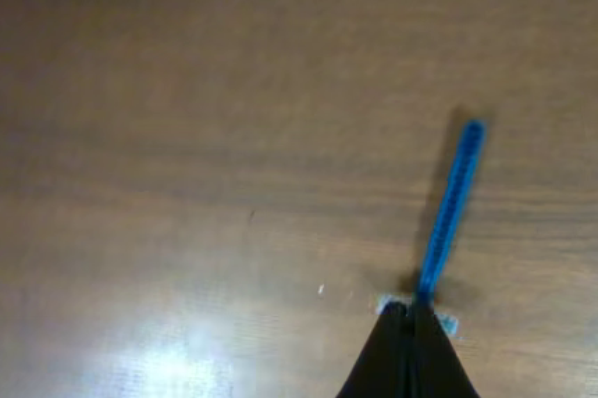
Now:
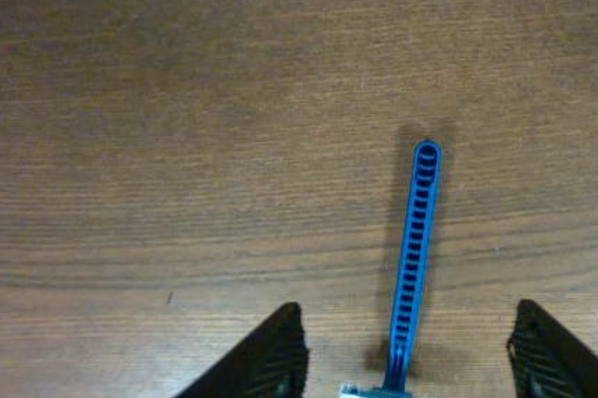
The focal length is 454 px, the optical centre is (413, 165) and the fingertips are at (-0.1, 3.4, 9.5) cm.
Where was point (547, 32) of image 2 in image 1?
[582, 49]
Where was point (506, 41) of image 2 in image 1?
[549, 51]
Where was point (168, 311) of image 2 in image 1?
[250, 225]
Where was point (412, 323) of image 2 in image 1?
[442, 258]
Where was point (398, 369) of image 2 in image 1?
[425, 292]
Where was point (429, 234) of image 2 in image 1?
[465, 192]
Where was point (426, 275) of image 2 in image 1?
[458, 223]
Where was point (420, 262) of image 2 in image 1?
[455, 213]
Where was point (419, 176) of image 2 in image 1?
[464, 147]
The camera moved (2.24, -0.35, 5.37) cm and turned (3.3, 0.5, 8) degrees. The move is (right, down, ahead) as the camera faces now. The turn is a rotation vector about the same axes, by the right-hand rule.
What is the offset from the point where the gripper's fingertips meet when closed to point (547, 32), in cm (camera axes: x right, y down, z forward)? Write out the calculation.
Match in image 1: (582, 49)
Lens distortion: small
Without the rotation = (582, 49) rotated by (-3.3, -0.5, -8) degrees = (559, 55)
Parallax in y = 55 - 32 = 23 px
Pixels from centre = 55 - 165 = -110 px
Depth = (focal length * move down - pixels from centre * move ahead) / parallax = (454 * (-0.35) - (-110) * 5.37) / 23 = (-158.9 - (-590.7)) / 23 = 431.8 / 23 = 18.8 cm
Right of the camera = (x - centre x) * depth / focal length = (547 - 413) * 18.8 / 454 = 5.5 cm
Down from the camera = (y - centre y) * depth / focal length = (32 - 165) * 18.8 / 454 = -5.5 cm
Offset = (right, down, depth) - fingertips = (5.5, -5.5, 18.8) - (-0.1, 3.4, 9.5) = (5.6, -8.9, 9.3) cm
Would closing now pinch that exact spot? no
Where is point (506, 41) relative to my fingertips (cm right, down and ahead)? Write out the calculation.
Match in image 1: (549, 51)
Lens distortion: small
Without the rotation = (549, 51) rotated by (-3.3, -0.5, -8) degrees = (528, 61)
Parallax in x = 528 - 506 = 22 px
Pixels from centre = 528 - 413 = 115 px
Depth = (focal length * move right - pixels from centre * move ahead) / parallax = (454 * 2.24 - 115 * 5.37) / 22 = (1016.96 - 617.55) / 22 = 399.41 / 22 = 18.2 cm
Right of the camera = (x - centre x) * depth / focal length = (506 - 413) * 18.2 / 454 = 3.7 cm
Down from the camera = (y - centre y) * depth / focal length = (41 - 165) * 18.2 / 454 = -5.0 cm
Offset = (right, down, depth) - fingertips = (3.7, -5.0, 18.2) - (-0.1, 3.4, 9.5) = (3.8, -8.4, 8.7) cm
Would closing now pinch that exact spot? no
